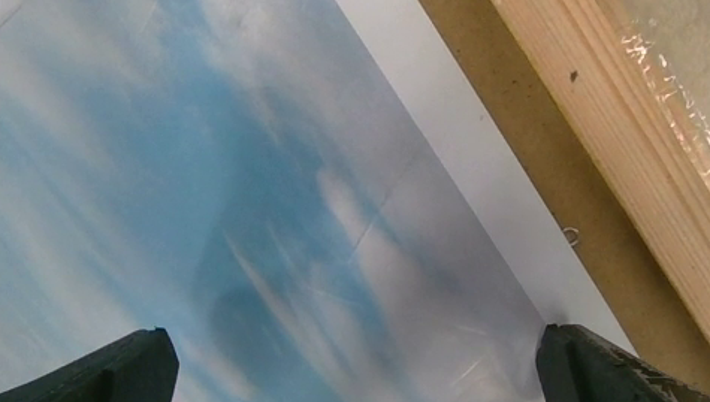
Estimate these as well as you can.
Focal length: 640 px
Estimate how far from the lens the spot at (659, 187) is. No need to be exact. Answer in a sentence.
Along the camera's viewing axis, the spot at (659, 187) is 14 centimetres out.
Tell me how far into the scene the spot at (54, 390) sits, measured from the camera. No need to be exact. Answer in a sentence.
Relative to the camera, the spot at (54, 390) sits at a depth of 10 centimetres.
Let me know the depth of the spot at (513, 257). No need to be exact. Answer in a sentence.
The spot at (513, 257) is at a depth of 15 centimetres.
